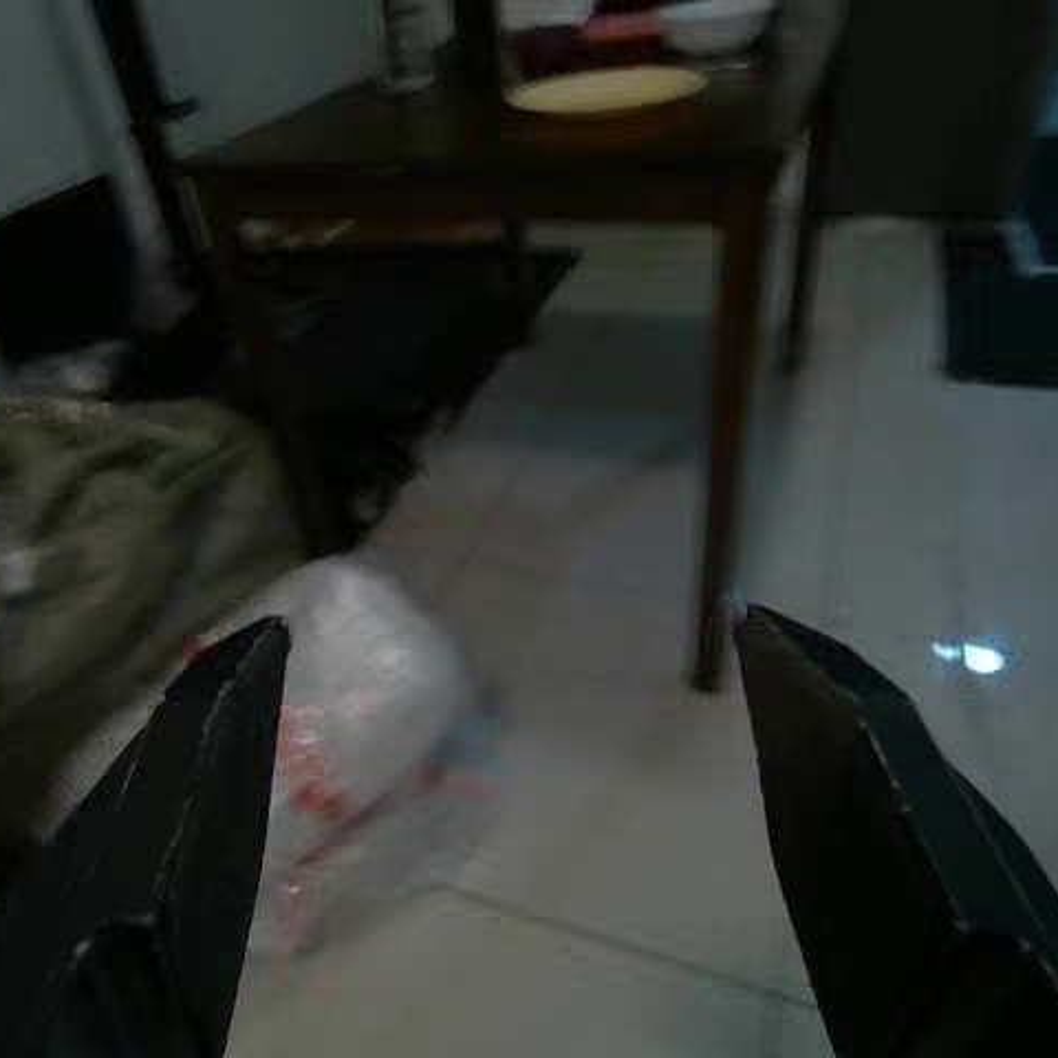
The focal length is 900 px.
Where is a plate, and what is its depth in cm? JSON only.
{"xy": [598, 93], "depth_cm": 95.2}
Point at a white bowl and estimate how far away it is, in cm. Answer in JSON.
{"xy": [706, 34], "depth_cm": 109.3}
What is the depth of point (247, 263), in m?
1.061
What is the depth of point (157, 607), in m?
0.947
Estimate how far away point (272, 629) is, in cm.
11.6
